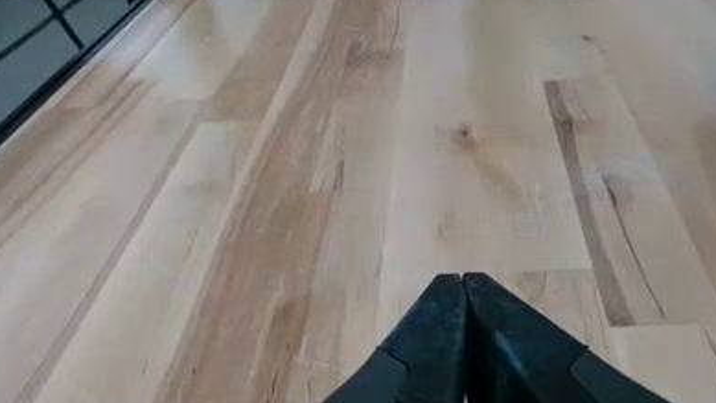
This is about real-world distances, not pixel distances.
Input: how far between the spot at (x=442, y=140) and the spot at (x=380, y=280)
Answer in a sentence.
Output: A string stretched from the spot at (x=442, y=140) to the spot at (x=380, y=280) would measure 11.0 centimetres.
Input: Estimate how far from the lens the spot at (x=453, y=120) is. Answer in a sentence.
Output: The camera sees the spot at (x=453, y=120) at a depth of 35.1 centimetres.
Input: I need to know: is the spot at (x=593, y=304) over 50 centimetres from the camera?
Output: No.
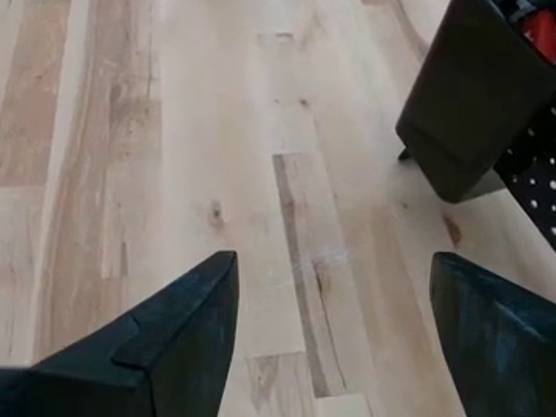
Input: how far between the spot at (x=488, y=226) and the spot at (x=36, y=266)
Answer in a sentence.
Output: A string stretched from the spot at (x=488, y=226) to the spot at (x=36, y=266) would measure 34.7 centimetres.
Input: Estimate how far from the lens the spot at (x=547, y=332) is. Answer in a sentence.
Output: The camera sees the spot at (x=547, y=332) at a depth of 6.9 centimetres.
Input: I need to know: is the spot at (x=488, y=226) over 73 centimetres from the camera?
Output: No.
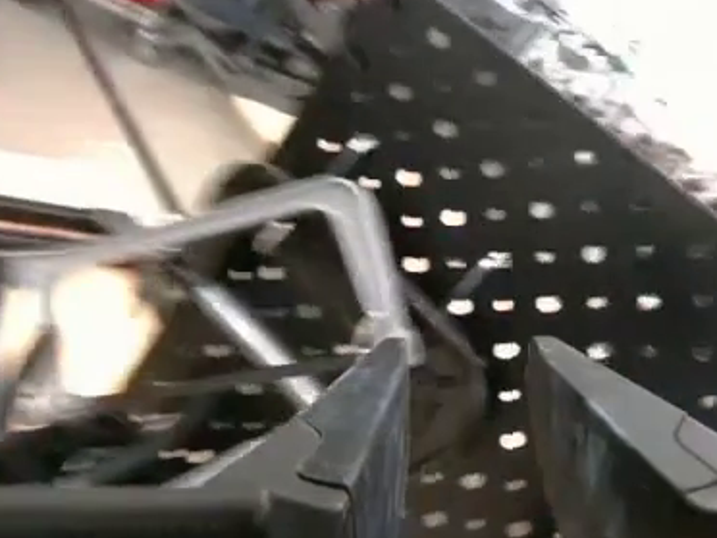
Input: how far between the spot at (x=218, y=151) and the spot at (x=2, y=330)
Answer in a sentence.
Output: A string stretched from the spot at (x=218, y=151) to the spot at (x=2, y=330) would measure 280.2 centimetres.
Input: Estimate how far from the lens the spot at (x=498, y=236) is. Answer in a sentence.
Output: The camera sees the spot at (x=498, y=236) at a depth of 23.3 centimetres.
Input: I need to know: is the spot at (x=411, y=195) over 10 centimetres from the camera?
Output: Yes.
